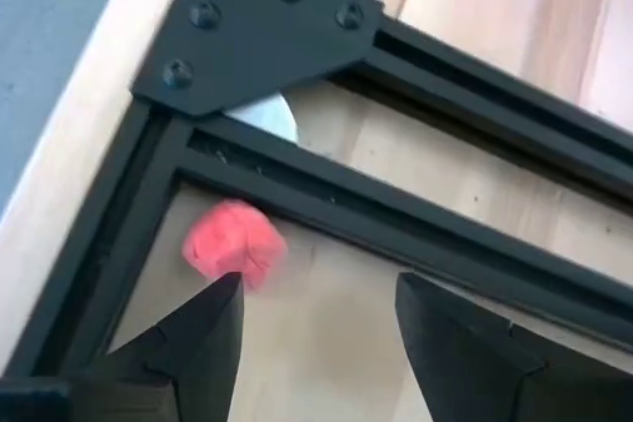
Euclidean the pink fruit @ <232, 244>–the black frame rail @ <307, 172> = 3.2 cm
